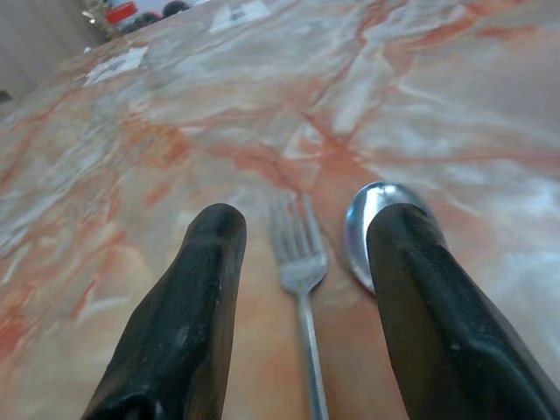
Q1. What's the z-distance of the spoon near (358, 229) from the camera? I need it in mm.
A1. 163 mm.

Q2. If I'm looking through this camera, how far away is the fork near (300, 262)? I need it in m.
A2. The depth is 0.17 m.

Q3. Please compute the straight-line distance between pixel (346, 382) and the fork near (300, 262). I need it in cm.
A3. The distance is about 6 cm.

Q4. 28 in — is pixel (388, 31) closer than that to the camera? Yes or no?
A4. Yes

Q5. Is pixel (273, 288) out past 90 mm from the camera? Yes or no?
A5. Yes

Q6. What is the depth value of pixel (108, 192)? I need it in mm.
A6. That's 288 mm.

